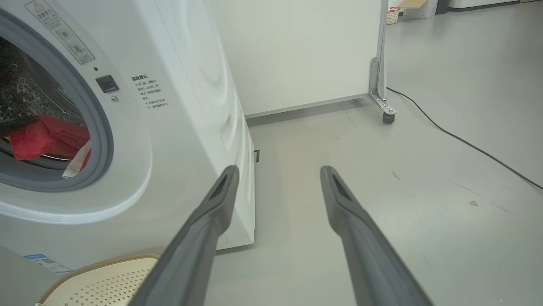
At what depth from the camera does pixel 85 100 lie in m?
0.270

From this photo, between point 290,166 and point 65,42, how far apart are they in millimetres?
623

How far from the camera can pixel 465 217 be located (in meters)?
0.484

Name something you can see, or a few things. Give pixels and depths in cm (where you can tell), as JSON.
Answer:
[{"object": "clothes", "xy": [47, 137]}, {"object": "white partition", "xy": [306, 51], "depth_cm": 78.7}, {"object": "dark cable", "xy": [493, 158]}, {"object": "cream basket", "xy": [106, 280], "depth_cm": 41.7}, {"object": "caster", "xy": [387, 116], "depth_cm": 80.8}]

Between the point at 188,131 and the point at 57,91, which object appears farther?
the point at 57,91

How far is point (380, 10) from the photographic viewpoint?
70.9 centimetres

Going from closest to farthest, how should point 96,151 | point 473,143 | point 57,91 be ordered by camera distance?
point 96,151, point 57,91, point 473,143

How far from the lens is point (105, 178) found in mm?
357

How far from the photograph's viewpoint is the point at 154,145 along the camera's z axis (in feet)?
1.002

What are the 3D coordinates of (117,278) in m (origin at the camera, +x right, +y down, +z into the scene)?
(-0.325, 0.267, 0.420)

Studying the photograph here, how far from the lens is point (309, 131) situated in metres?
0.888

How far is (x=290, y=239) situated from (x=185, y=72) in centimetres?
44.5

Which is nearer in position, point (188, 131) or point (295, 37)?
point (188, 131)

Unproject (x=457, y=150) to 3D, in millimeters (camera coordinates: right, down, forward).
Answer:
(604, -5, 652)

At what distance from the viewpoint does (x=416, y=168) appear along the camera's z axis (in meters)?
0.629

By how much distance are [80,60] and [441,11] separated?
3.142 meters

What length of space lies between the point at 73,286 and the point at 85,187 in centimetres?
22.3

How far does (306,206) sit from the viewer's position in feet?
1.954
